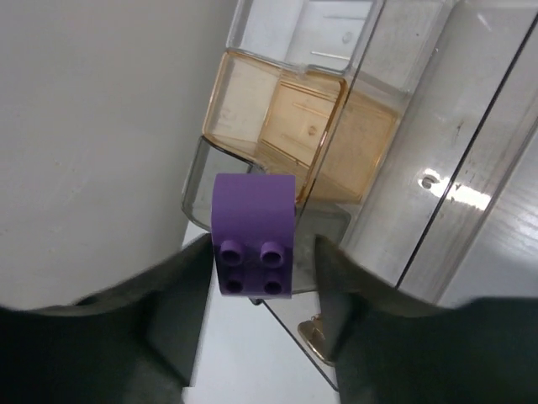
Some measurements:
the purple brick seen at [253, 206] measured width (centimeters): 3.2
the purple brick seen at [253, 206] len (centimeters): 5.3
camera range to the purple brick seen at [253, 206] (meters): 0.127
